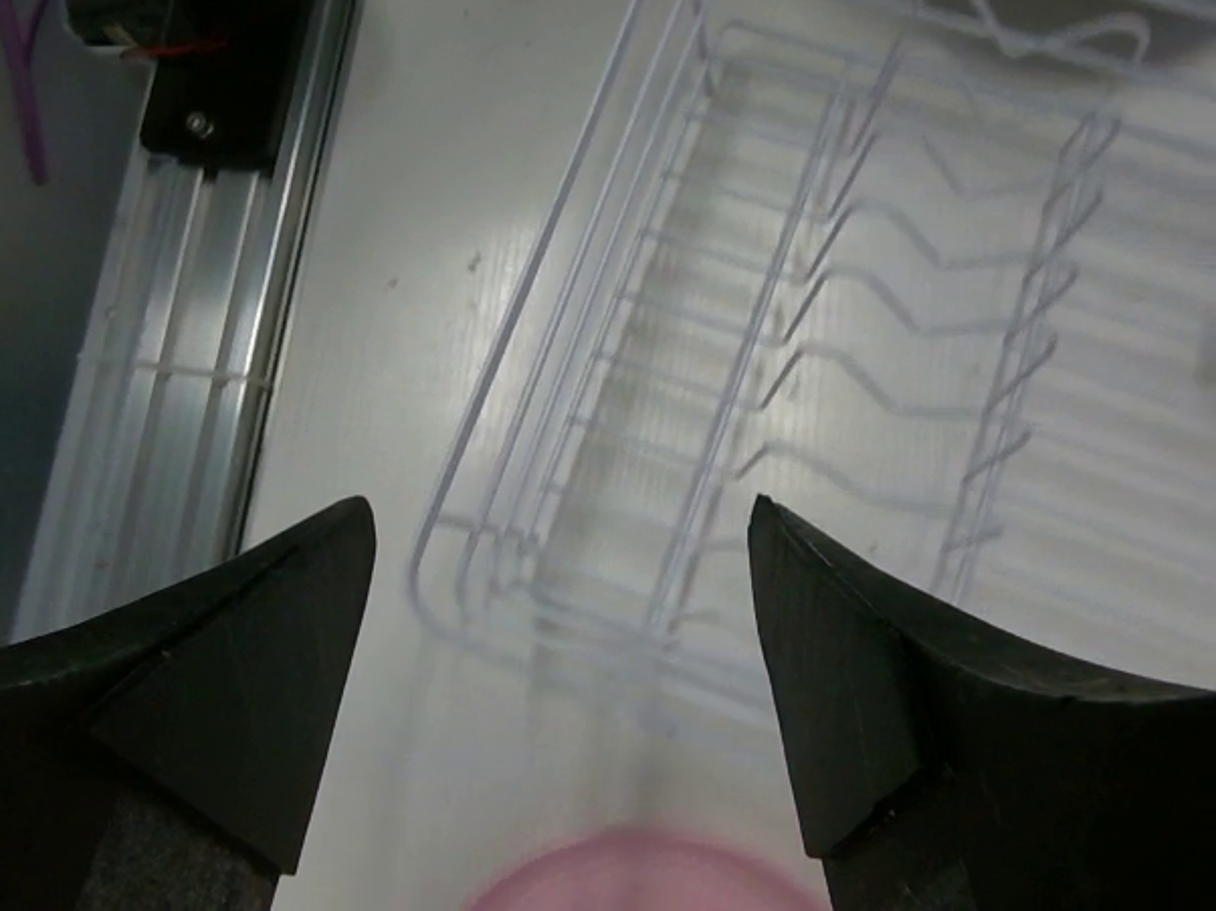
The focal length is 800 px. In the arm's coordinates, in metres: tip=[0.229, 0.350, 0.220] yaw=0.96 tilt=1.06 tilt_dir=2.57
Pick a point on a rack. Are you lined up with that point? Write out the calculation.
Rack: at (837, 279)
Spot straight below the gripper: (612, 549)
Offset right in the image ≈ 0.105 m
Offset up in the image ≈ 0.122 m
Image right, in the arm's axes = (cos(yaw), sin(yaw)) = (cos(0.96), sin(0.96)) = (0.574, 0.819)
Image up, in the arm's axes = (-sin(yaw), cos(yaw)) = (-0.819, 0.574)
Move = offset right * image right + offset up * image up = 0.105 * (0.574, 0.819) + 0.122 * (-0.819, 0.574) = (-0.040, 0.156) m
Target = tip + move = (0.229, 0.350) + (-0.040, 0.156) = (0.189, 0.506) m
Distance to move = sqrt((-0.040)^2 + 0.156^2) = 0.161 m
Lined up (within 0.02 m)? 0.161 >= 0.02, so no
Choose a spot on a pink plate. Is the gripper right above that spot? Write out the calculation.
Pink plate: at (631, 869)
Spot straight below the gripper: (612, 549)
Offset right in the image ≈ 0.009 m
Offset up in the image ≈ -0.129 m
Image right, in the arm's axes = (cos(yaw), sin(yaw)) = (cos(0.96), sin(0.96)) = (0.574, 0.819)
Image up, in the arm's axes = (-sin(yaw), cos(yaw)) = (-0.819, 0.574)
Move = offset right * image right + offset up * image up = 0.009 * (0.574, 0.819) + (-0.129) * (-0.819, 0.574) = (0.111, -0.067) m
Target = tip + move = (0.229, 0.350) + (0.111, -0.067) = (0.340, 0.283) m
Distance to move = sqrt(0.111^2 + (-0.067)^2) = 0.130 m
Lined up (within 0.02 m)? 0.130 >= 0.02, so no
